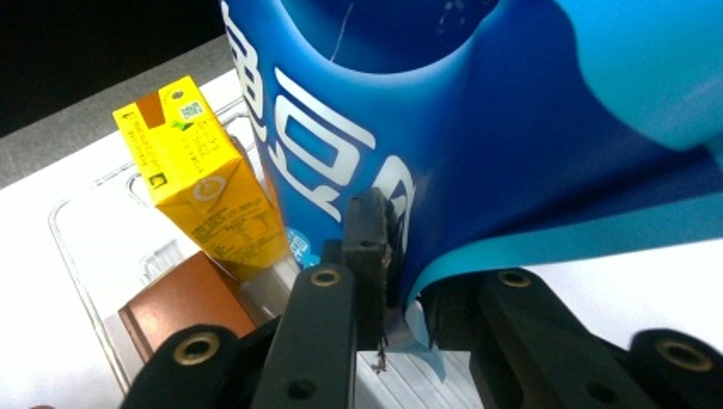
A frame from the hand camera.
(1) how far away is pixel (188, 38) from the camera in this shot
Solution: ~1.194 metres
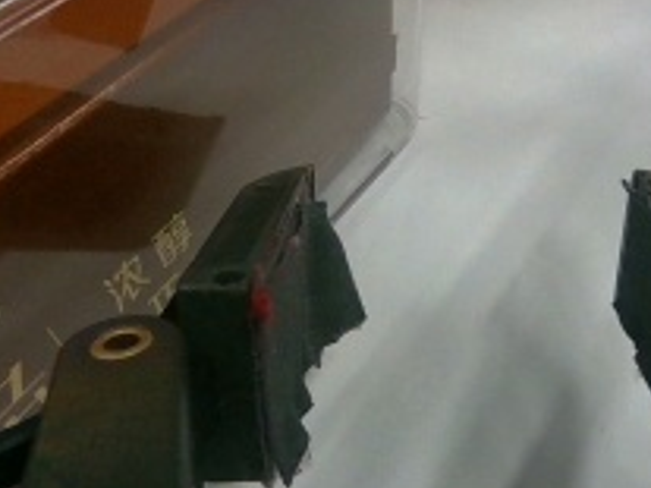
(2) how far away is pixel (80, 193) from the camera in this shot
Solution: ~0.085 metres
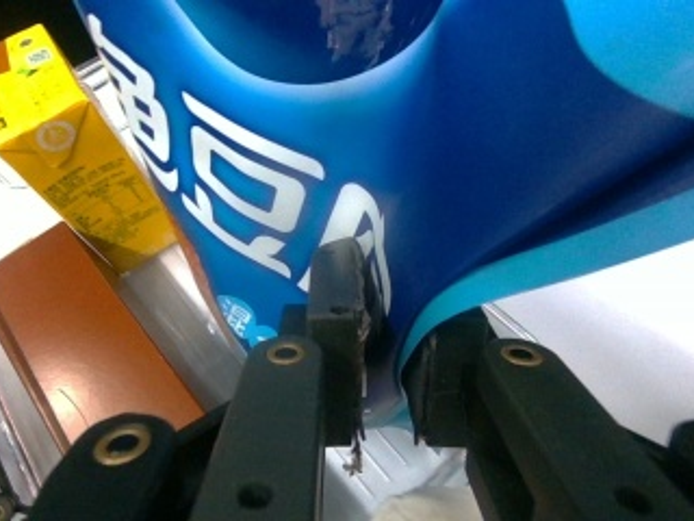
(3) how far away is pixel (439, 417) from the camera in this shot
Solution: ~0.083 metres
